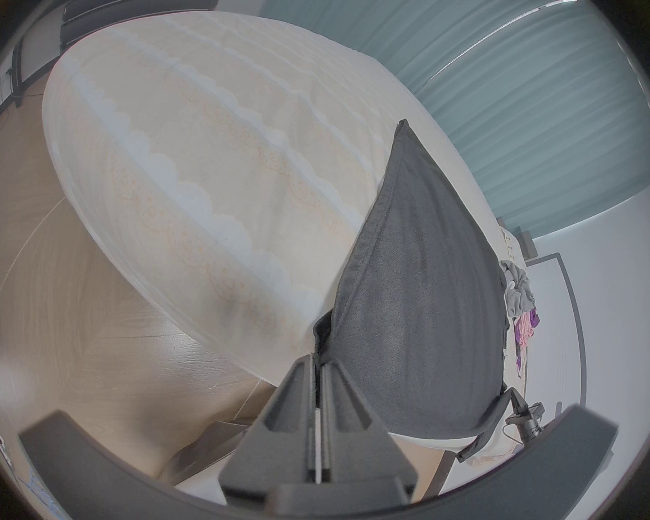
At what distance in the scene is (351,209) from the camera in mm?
145

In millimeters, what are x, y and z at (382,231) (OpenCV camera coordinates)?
(49, -25, 155)

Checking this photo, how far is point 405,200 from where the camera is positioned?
19.5cm

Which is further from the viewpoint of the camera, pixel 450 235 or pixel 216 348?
pixel 450 235

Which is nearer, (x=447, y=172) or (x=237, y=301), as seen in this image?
(x=237, y=301)

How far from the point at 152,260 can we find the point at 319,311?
3.89 inches

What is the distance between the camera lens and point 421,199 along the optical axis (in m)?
0.22

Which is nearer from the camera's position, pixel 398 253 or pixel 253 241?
pixel 253 241

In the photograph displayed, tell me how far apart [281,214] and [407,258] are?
0.389 ft

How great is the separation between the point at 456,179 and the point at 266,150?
1.926ft

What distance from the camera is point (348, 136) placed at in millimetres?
179

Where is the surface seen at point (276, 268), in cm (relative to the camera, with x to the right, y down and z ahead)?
(-2.6, 0.5, 9.9)

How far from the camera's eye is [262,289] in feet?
0.31

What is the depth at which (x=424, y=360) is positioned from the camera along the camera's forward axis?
0.14 meters

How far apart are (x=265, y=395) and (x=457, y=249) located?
55.6cm

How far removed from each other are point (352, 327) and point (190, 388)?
1.591 ft

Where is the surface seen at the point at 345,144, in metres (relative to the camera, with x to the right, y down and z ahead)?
(0.021, -0.116, 0.170)

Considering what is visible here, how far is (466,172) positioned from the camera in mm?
772

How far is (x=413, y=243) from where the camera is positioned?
0.18 meters

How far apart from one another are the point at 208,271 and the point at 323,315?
0.07m

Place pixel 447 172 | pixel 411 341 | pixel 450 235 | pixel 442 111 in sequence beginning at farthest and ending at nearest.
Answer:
1. pixel 442 111
2. pixel 447 172
3. pixel 450 235
4. pixel 411 341

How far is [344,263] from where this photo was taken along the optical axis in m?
0.13

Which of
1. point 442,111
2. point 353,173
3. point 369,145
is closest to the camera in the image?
point 353,173
